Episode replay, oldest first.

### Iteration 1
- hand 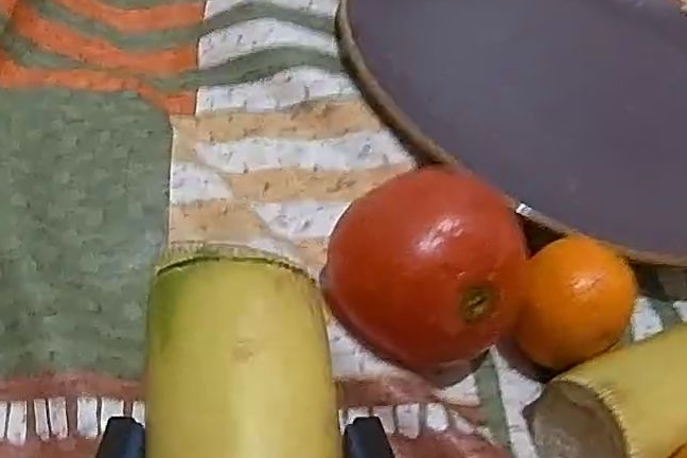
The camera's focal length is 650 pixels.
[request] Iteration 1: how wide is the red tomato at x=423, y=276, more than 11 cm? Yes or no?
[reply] no

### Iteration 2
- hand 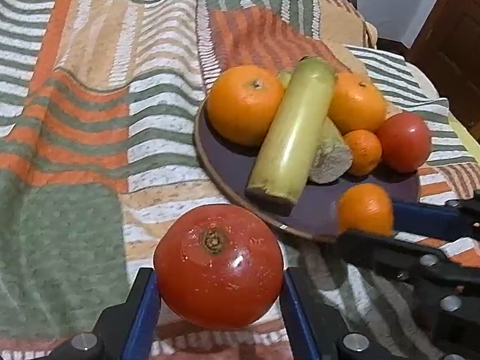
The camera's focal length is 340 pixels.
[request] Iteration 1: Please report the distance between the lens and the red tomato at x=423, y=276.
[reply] About 13.1 cm.
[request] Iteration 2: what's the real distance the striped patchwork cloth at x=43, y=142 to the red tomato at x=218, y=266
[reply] Roughly 17.3 cm.
